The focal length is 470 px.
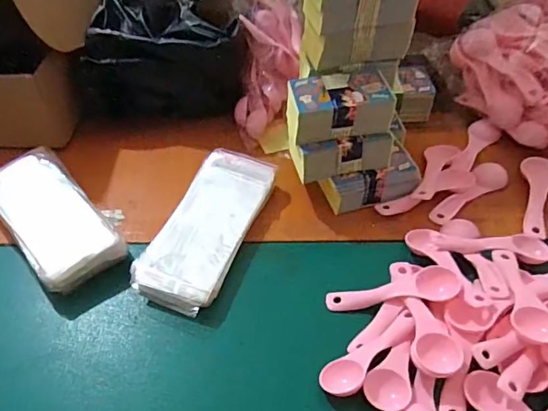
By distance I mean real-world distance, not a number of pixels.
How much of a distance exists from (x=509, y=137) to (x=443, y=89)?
4.01 inches

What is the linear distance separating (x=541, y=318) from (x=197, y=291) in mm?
284

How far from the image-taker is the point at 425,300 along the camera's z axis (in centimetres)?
43.9

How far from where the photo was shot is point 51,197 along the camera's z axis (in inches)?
18.87

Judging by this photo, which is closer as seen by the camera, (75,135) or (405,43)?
(405,43)

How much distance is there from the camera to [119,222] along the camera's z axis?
508 millimetres

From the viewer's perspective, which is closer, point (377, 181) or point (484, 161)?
point (377, 181)

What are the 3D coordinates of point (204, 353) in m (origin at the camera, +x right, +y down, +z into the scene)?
(-0.064, 0.136, 0.418)

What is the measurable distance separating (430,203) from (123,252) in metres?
0.324

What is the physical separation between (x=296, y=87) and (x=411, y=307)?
0.243 metres

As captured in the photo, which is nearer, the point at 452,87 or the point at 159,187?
the point at 159,187

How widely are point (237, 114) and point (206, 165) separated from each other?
0.363 feet

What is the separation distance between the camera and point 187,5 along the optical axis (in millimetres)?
586

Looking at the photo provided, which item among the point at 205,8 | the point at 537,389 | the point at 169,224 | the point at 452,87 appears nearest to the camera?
the point at 537,389

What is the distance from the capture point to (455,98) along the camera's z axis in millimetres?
656

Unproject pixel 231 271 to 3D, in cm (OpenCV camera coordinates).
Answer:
(-4.4, 6.6, 46.8)

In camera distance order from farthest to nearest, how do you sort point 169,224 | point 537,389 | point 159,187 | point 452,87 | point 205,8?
1. point 205,8
2. point 452,87
3. point 159,187
4. point 169,224
5. point 537,389

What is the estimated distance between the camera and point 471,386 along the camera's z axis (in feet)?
1.287

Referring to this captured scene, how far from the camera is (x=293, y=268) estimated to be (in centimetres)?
47.3

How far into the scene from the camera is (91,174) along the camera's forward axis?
1.844 ft

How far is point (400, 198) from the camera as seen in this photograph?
533 millimetres

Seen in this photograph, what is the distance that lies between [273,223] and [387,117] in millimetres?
151

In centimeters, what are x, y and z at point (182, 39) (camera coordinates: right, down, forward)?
(-10.8, -18.9, 56.3)
